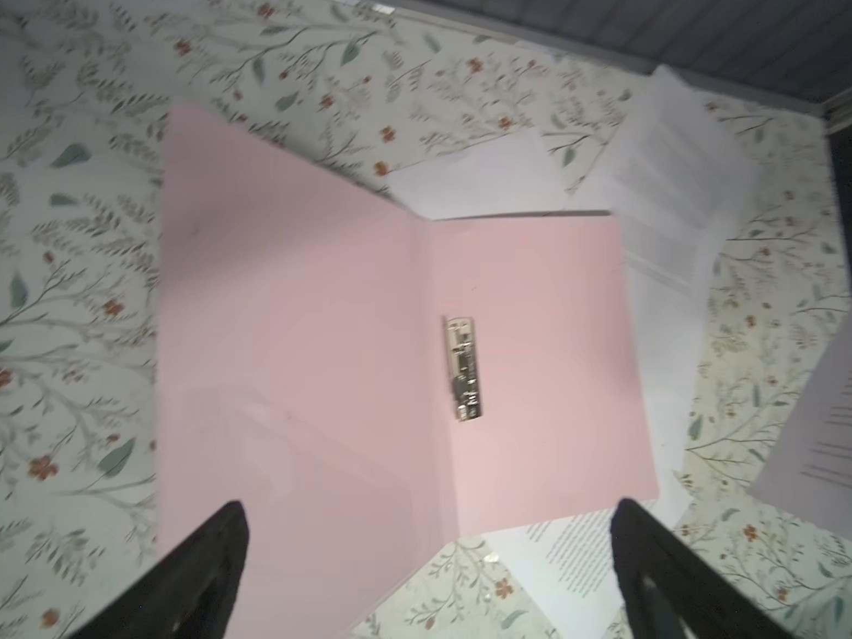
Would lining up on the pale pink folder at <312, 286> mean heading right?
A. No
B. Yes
A
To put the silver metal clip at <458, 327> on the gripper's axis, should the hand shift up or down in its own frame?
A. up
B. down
B
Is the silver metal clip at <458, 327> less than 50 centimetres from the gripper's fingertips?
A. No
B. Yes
B
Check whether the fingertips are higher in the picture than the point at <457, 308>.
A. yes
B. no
B
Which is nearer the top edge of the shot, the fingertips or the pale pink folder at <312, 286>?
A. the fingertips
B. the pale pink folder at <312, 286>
B
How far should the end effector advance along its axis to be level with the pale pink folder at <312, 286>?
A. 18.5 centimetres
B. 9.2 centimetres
A
